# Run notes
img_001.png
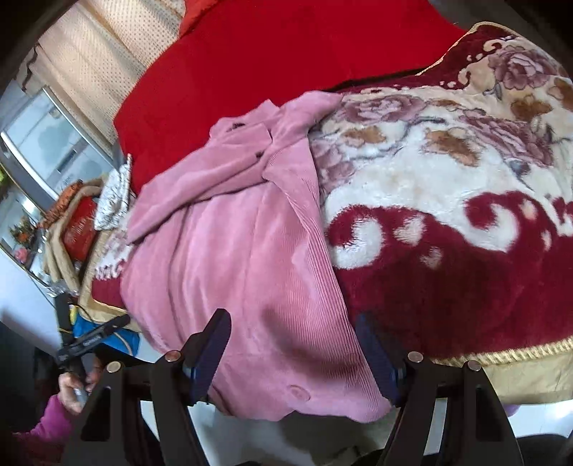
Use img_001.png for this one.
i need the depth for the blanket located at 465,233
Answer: 10.3 centimeters
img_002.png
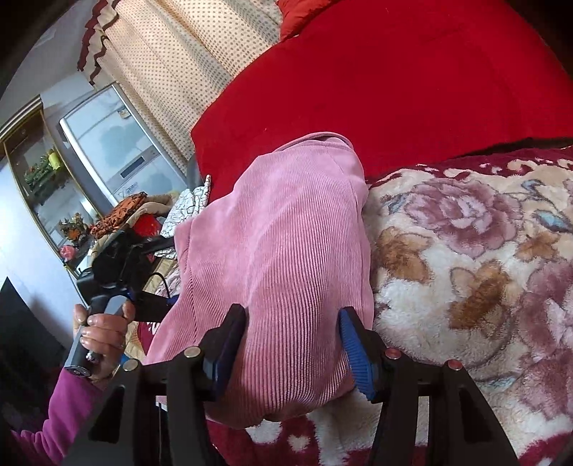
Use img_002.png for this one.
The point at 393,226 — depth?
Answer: 19.8 centimeters
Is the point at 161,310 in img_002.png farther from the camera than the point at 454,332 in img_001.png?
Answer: Yes
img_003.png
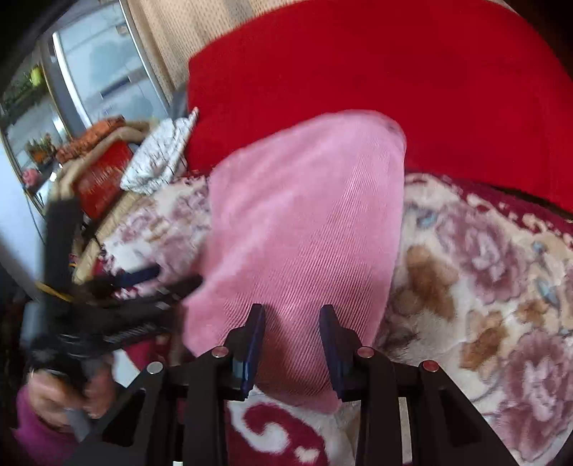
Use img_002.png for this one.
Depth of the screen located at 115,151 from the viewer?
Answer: 93.8 centimeters
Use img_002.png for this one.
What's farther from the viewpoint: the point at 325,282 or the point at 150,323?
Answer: The point at 150,323
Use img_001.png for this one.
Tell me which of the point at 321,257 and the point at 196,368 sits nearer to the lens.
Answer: The point at 196,368
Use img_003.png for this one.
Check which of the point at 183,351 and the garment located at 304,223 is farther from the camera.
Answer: The point at 183,351
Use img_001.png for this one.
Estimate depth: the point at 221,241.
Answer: 20.5 centimeters
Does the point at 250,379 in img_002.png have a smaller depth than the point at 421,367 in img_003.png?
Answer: No
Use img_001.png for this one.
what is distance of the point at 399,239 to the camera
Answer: 12.8 centimeters
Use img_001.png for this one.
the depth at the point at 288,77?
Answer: 40.3 centimeters
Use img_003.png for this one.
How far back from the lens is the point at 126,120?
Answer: 59.6 centimeters
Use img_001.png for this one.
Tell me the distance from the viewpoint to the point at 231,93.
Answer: 48.4 centimeters
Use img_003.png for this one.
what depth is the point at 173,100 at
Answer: 85.8 centimeters
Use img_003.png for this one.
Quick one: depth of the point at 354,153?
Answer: 18.9 centimeters
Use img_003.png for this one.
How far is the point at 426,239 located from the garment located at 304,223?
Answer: 12.6 centimeters
